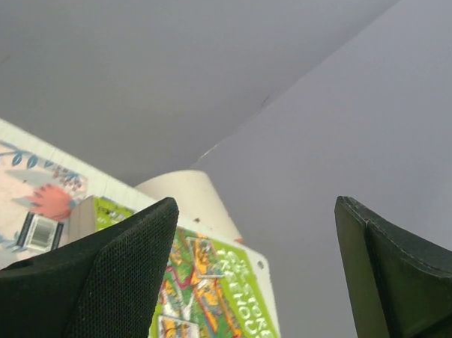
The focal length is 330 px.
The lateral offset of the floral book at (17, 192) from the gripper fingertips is 15.8 cm left.
